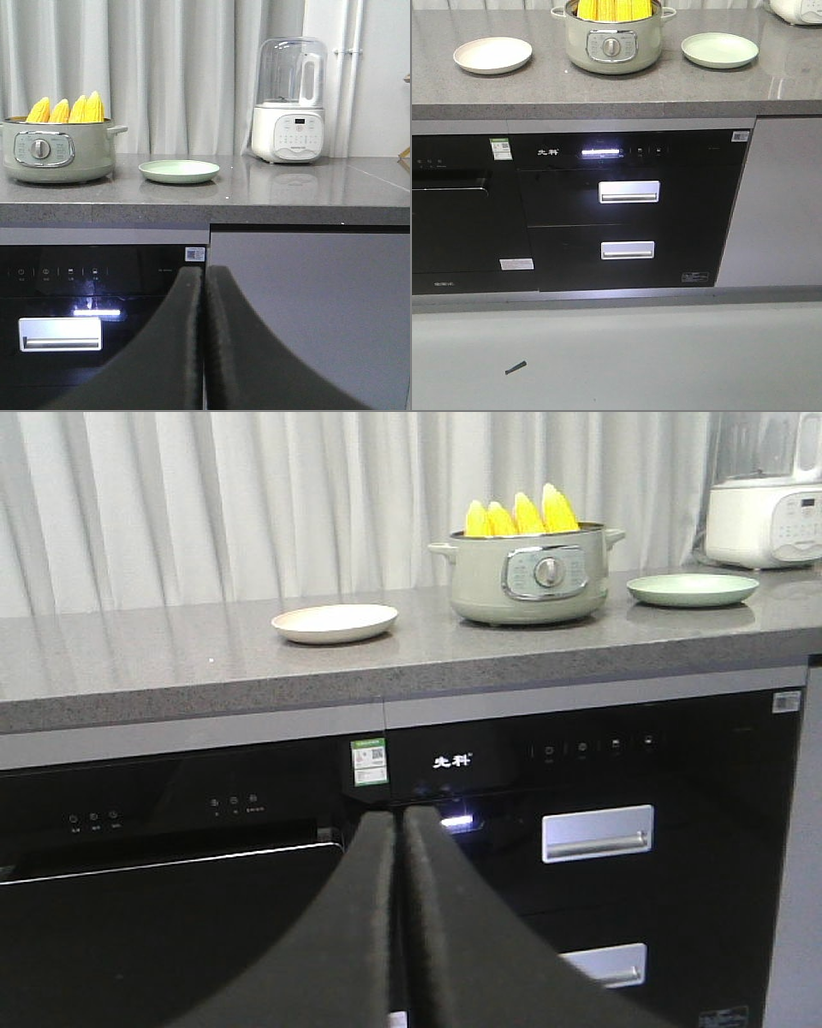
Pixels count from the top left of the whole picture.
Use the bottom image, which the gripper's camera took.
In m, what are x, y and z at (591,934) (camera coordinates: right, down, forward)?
(0.300, 0.366, 0.969)

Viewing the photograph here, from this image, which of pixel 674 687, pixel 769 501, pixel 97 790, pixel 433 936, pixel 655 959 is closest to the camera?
pixel 433 936

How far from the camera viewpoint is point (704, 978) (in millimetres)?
1020

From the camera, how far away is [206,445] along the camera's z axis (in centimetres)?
130.2

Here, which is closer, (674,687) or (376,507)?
(674,687)

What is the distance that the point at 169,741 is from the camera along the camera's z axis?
2.633 feet

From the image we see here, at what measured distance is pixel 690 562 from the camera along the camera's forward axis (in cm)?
145.9

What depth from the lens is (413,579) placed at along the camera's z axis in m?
1.404

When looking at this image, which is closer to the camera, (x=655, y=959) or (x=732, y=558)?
(x=655, y=959)

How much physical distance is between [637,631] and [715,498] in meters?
0.668

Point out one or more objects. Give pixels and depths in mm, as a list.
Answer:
- pot [527, 586]: 895 mm

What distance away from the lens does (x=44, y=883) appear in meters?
0.819

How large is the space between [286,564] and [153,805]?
705mm

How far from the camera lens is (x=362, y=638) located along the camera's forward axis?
0.925 m

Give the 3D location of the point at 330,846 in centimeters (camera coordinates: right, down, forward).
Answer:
(-8.5, 20.6, 85.4)

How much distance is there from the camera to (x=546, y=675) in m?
0.825

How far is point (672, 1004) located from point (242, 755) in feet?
2.611

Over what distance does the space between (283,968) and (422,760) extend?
0.787 metres
